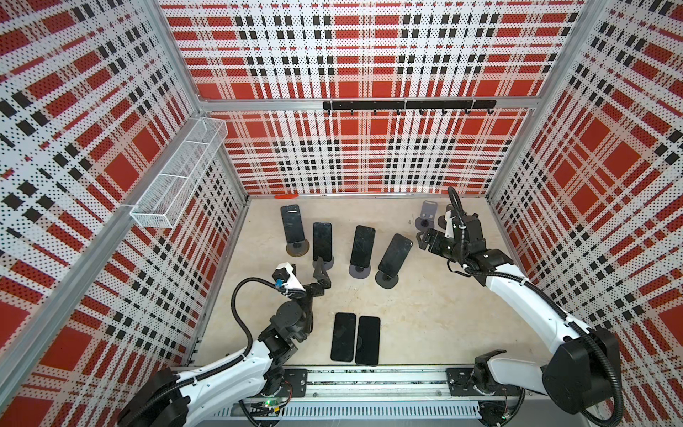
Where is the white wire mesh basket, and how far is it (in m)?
(159, 203), 0.695 m
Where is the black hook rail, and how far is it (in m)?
(351, 105), 0.896 m
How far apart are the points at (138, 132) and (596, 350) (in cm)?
105.7
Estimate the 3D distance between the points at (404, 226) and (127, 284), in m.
0.920
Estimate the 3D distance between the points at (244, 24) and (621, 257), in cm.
118.9
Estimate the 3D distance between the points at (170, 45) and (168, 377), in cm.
87.0
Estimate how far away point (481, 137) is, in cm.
104.6
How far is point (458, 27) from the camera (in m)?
0.754
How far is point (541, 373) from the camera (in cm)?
47.8
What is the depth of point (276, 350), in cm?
59.9
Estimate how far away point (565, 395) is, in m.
0.422
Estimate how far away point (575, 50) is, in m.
0.773
